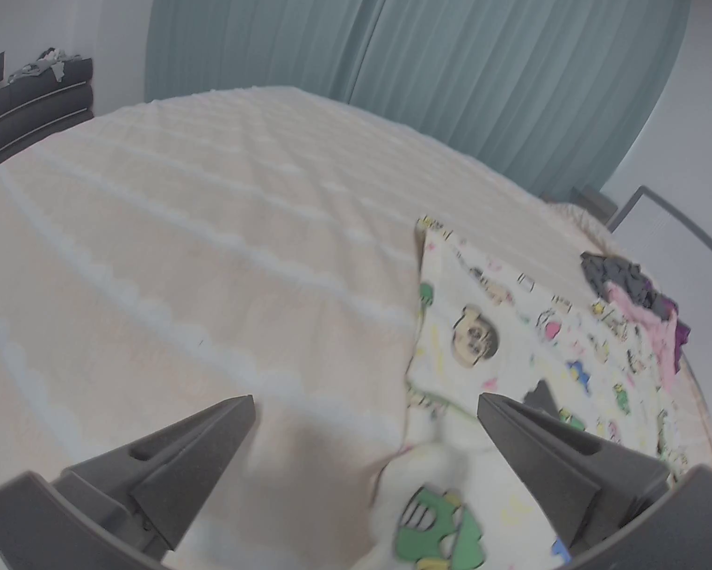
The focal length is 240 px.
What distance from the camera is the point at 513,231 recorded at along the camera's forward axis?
0.42 metres

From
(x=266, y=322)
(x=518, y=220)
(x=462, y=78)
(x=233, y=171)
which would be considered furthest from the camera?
(x=462, y=78)

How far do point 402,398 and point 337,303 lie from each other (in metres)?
0.07

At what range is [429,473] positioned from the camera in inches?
3.99

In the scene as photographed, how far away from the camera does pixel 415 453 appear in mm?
109

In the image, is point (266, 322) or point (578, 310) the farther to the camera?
point (578, 310)

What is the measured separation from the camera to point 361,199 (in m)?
0.28

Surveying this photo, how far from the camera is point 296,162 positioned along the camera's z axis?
0.994 ft

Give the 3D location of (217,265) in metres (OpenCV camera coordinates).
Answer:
(-0.095, -0.013, 0.152)

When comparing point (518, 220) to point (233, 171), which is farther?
point (518, 220)

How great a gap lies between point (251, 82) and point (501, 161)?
1559mm

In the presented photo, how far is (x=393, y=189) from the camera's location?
0.34m

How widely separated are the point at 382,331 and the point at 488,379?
8.5 cm

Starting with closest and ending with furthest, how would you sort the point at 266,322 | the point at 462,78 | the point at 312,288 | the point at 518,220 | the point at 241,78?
the point at 266,322
the point at 312,288
the point at 518,220
the point at 462,78
the point at 241,78

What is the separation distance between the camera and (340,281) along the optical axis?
178 millimetres

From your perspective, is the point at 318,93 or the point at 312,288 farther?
the point at 318,93

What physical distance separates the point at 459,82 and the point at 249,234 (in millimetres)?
1435

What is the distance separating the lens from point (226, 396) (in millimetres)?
103

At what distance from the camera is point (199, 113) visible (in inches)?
14.59

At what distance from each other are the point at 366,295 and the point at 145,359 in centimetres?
14.4

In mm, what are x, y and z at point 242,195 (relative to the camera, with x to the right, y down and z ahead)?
(-110, -86, 215)

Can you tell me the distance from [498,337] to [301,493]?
0.17 metres

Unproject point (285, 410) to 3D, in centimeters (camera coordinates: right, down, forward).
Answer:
(-3.5, 6.1, 10.9)
